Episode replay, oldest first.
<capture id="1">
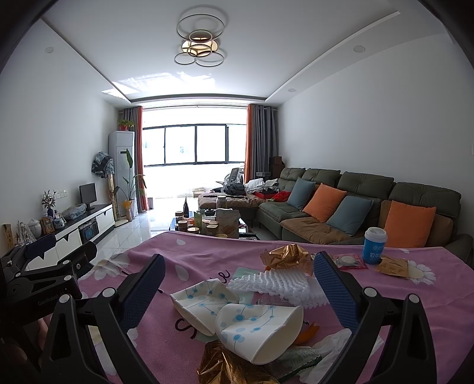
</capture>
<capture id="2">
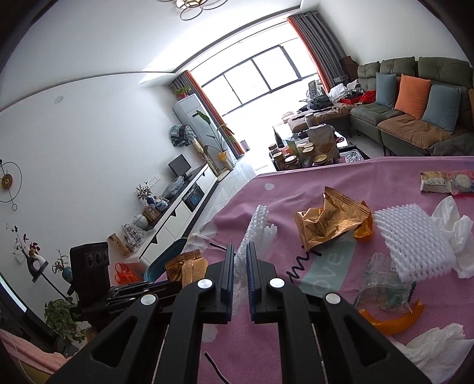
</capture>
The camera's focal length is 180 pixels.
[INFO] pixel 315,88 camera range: 2.5m.
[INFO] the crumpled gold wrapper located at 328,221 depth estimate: 0.2m.
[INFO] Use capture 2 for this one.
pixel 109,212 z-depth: 1.6m.
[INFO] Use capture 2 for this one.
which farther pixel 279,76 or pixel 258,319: Pixel 279,76.
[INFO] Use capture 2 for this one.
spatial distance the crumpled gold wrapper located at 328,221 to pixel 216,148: 3.3m.
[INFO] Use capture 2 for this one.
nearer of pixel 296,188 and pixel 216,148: Pixel 296,188.
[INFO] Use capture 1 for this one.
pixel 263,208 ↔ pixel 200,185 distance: 2.8m.
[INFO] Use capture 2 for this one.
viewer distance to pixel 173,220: 1.9m.
